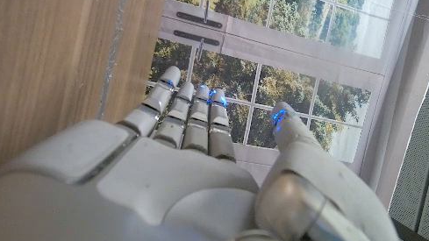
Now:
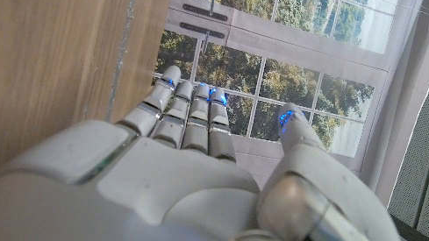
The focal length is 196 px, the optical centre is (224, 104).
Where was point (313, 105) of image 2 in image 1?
[310, 111]
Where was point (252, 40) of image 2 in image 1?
[247, 47]
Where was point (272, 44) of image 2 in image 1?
[267, 50]
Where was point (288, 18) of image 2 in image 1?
[283, 24]
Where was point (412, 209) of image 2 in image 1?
[414, 211]
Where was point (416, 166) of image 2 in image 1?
[415, 169]
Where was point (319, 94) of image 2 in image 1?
[316, 99]
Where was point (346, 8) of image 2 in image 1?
[341, 13]
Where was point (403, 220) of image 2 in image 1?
[404, 223]
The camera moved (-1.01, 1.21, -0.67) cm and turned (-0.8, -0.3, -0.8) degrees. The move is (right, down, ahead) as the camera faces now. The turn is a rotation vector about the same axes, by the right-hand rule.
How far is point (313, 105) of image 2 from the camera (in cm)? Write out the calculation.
In image 1: (310, 111)
Lens distortion: small
With the camera's turn undone = (310, 111) rotated by (0.8, 0.3, 0.8) degrees = (311, 109)
Disparity in y = 109 - 105 = 4 px, too small to triangulate
Estimated depth ≈ 62.1 cm
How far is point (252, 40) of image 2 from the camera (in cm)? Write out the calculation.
In image 1: (247, 47)
Lens distortion: small, but non-square pixels can throw off triangulation
Estimated depth ≈ 56.6 cm
